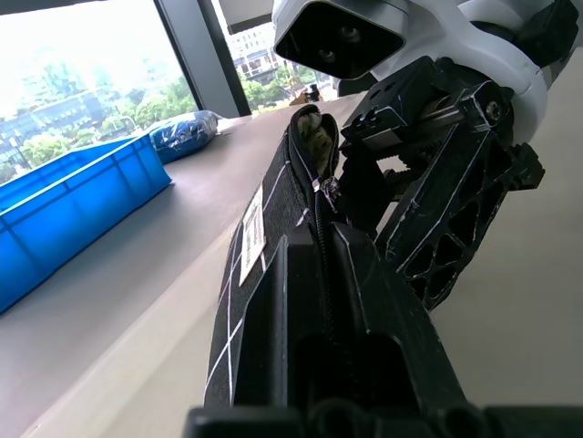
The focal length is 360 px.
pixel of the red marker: no red marker in view
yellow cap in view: no
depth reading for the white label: 0.155 m
